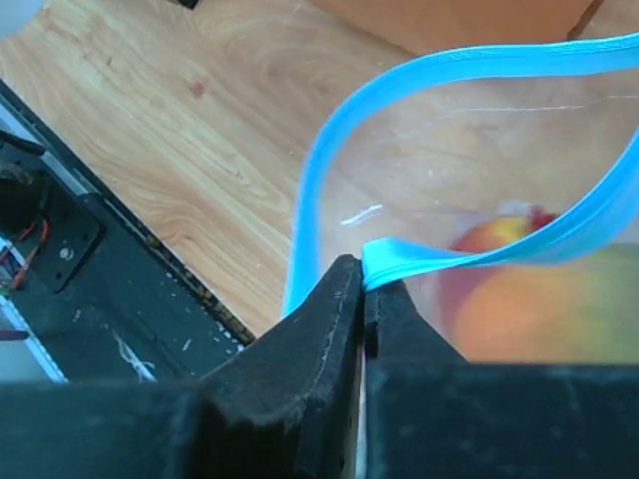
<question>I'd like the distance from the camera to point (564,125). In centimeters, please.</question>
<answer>36.3 cm.</answer>
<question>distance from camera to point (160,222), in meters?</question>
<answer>0.523 m.</answer>
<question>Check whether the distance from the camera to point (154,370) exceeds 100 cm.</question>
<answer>No.</answer>
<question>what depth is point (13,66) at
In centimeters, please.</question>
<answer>70.2 cm.</answer>
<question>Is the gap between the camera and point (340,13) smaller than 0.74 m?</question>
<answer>Yes.</answer>
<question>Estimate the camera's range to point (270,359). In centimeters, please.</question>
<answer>9.1 cm.</answer>
